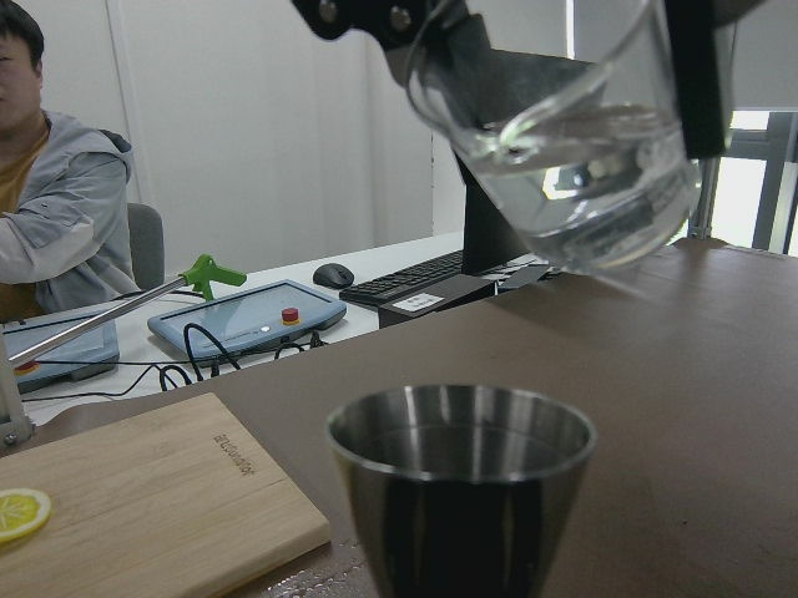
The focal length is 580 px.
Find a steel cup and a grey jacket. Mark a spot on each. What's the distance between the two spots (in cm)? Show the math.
Steel cup: pixel (461, 487), depth: about 8.7 cm
Grey jacket: pixel (56, 212), depth: about 115.9 cm
Gap across the image: about 72.7 cm
Depth gap = 115.9 - 8.7 = 107.2 cm
Straight-line distance = sqrt(gap across the image^2 + depth gap^2) = sqrt(72.7^2 + 107.2^2) = 129.5 cm
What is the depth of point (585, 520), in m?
0.420
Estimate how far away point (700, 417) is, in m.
0.544
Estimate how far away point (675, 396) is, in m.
0.583
